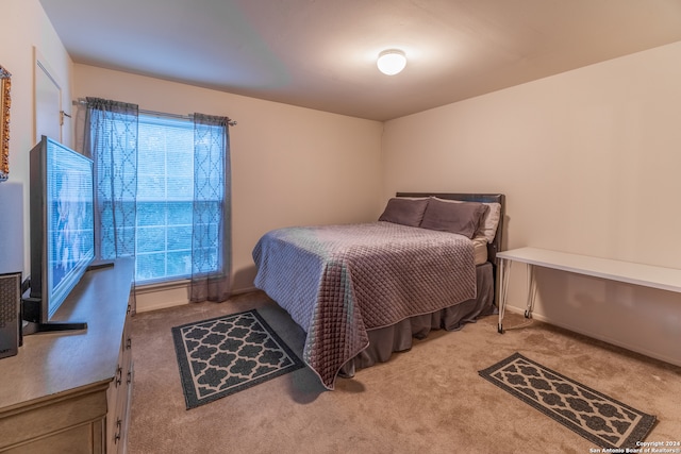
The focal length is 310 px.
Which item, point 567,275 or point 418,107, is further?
point 418,107

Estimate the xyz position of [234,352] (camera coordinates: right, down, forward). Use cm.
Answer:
(-79, 94, 235)

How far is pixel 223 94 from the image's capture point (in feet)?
11.0

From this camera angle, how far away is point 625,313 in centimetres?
246

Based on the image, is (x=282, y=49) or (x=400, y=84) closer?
(x=282, y=49)

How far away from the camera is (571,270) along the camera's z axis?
2.23 meters

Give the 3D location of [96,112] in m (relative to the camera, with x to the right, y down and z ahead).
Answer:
(-2.09, -0.98, 2.68)

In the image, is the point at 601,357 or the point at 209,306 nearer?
the point at 601,357

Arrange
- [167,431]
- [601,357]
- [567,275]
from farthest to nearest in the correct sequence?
[567,275]
[601,357]
[167,431]

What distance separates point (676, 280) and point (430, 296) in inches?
59.0

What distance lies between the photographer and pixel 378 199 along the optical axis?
4820mm

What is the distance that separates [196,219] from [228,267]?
1.99 ft

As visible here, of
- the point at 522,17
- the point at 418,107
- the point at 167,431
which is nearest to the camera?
the point at 167,431

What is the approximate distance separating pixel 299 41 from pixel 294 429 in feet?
7.94

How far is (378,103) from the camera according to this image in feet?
12.2

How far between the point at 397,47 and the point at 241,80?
61.0 inches

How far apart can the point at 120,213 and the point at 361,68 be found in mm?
2485

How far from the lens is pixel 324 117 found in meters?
4.13

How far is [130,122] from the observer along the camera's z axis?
2.83 meters

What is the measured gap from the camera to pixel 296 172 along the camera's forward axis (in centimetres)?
395

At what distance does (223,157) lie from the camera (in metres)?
3.30

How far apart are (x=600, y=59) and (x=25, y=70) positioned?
3763 mm

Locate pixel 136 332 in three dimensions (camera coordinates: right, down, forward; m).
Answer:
(-1.72, 0.89, 2.65)
